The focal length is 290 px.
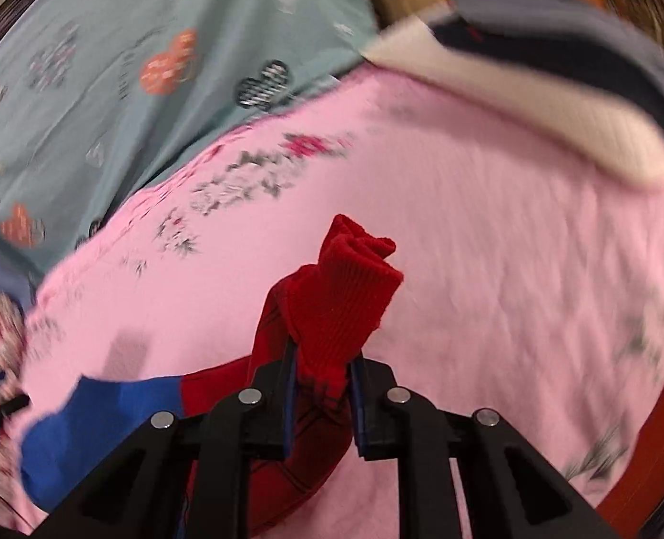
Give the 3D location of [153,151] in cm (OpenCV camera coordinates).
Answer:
(-40.5, -26.9, 54.0)

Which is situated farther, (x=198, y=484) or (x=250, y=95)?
(x=250, y=95)

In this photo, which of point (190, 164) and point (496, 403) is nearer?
point (496, 403)

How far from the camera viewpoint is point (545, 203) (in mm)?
233

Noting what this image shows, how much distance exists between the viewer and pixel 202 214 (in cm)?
43.1

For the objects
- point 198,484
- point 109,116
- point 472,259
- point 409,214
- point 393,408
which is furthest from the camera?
point 109,116

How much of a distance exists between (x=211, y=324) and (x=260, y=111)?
1.686 ft

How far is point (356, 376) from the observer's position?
8.9 cm

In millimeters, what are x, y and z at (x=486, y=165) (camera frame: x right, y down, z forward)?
(187, -124, 302)

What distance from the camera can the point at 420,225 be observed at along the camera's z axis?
272 mm

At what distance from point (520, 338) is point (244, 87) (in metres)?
0.696

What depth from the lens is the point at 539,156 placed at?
0.280m

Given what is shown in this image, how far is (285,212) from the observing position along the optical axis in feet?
1.181

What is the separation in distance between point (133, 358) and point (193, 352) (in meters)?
0.110

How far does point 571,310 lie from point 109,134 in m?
0.804

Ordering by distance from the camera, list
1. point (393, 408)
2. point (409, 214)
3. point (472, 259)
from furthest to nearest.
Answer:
point (409, 214), point (472, 259), point (393, 408)

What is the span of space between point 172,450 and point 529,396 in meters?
0.186

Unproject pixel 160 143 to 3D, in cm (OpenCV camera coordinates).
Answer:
(-38.8, -28.6, 53.9)

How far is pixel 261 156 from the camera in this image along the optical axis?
19.00 inches

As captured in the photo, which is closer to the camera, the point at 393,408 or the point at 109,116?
the point at 393,408

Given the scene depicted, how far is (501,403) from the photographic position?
0.476 ft

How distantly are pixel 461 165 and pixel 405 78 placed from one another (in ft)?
1.167

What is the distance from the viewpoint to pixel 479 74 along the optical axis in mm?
312
